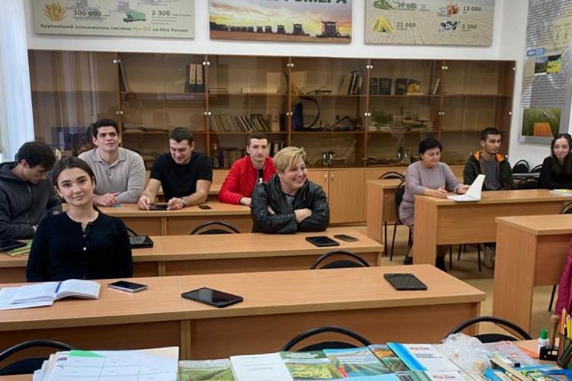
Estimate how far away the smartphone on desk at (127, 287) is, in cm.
227.9
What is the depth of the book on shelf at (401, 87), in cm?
700.0
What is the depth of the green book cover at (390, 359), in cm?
158.7
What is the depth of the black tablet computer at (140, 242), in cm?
305.1
